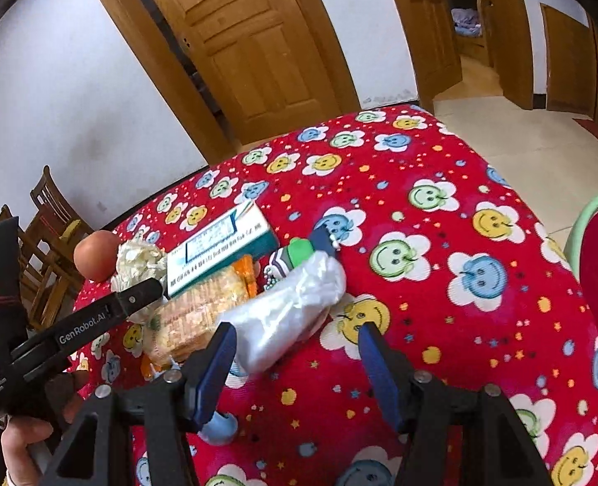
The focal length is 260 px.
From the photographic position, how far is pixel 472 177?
0.524 ft

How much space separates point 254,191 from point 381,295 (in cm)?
16.5

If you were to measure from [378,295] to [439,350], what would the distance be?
4.5cm

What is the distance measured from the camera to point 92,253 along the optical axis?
24.6cm

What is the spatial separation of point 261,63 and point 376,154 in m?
1.501

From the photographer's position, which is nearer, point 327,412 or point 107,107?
point 327,412

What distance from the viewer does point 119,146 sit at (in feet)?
4.289

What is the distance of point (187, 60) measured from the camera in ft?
4.281

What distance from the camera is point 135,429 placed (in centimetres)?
12.0

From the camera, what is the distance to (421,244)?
140 mm

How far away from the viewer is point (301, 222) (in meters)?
0.191

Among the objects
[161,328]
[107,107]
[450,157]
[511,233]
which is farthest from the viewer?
[107,107]

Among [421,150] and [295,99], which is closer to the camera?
[421,150]

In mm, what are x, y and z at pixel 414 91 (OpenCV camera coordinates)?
(646, -868, 1143)

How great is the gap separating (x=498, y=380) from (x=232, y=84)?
5.943 feet

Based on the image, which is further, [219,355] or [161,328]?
[161,328]

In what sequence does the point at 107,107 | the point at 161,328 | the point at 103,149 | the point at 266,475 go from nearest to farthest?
1. the point at 266,475
2. the point at 161,328
3. the point at 107,107
4. the point at 103,149

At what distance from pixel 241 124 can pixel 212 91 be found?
333mm

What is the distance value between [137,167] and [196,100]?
0.613m

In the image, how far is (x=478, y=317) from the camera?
0.101 m

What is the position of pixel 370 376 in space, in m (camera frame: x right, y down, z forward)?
(0.029, 0.053, 0.090)

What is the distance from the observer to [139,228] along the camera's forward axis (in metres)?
0.316

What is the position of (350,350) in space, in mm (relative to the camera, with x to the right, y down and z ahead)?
(26, 53, 117)
